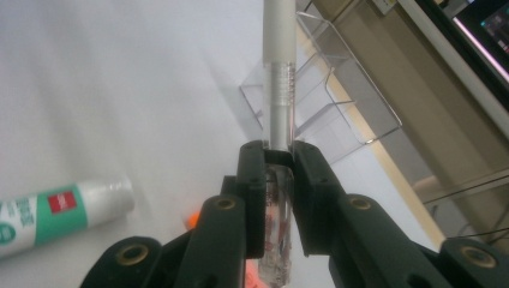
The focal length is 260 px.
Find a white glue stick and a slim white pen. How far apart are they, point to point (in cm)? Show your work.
White glue stick: at (41, 216), depth: about 12.3 cm
Slim white pen: at (277, 123), depth: about 9.9 cm
Difference across the image: about 11.8 cm
Depth difference = 12.3 - 9.9 = 2.4 cm
Straight-line distance = sqrt(difference across the image^2 + depth difference^2) = sqrt(11.8^2 + 2.4^2) = 12.0 cm
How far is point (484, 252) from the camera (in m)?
0.055
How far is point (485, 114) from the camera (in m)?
1.250
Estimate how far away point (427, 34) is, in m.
1.248
